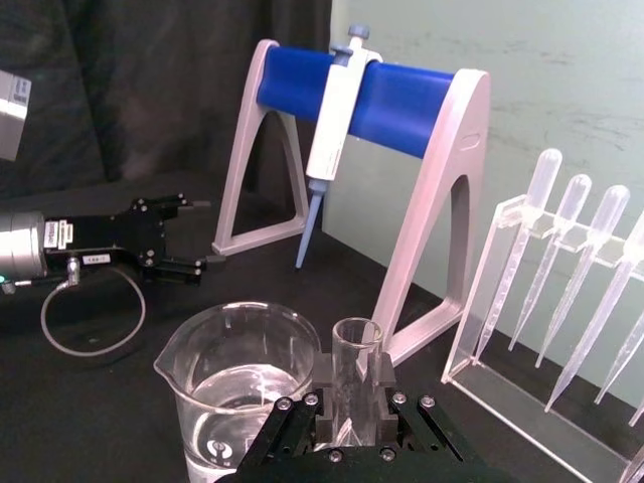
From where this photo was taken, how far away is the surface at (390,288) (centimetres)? 35 cm
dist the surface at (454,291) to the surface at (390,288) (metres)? 0.14 m
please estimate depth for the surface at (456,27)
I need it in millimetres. 677 mm
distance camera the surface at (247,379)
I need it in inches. 12 in
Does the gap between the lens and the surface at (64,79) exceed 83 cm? no
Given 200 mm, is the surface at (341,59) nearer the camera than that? no
